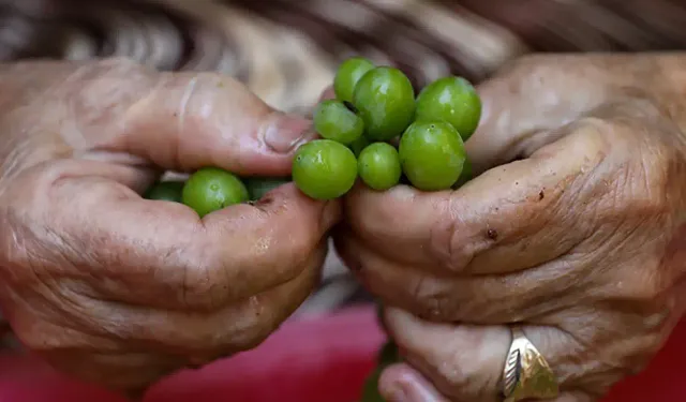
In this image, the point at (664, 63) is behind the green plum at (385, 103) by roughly 2.4 in.
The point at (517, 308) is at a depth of 14.0 in.
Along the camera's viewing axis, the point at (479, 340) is 14.3 in out.
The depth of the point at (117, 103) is 14.1 in.
